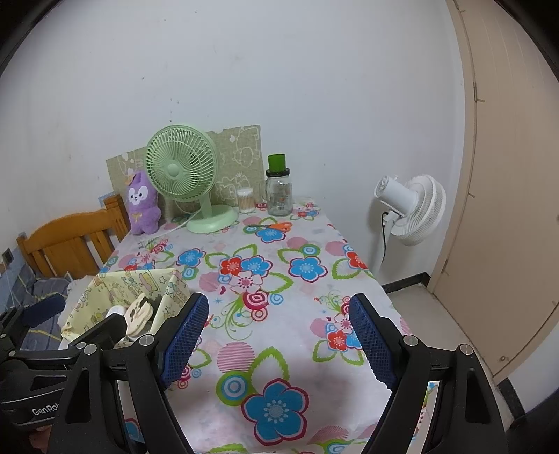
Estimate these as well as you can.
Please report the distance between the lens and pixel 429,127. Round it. approximately 0.70 m
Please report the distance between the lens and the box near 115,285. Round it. approximately 0.32 m
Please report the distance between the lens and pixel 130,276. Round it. approximately 0.31 m
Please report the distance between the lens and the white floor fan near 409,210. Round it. approximately 0.67 m
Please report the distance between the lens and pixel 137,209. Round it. approximately 0.60 m
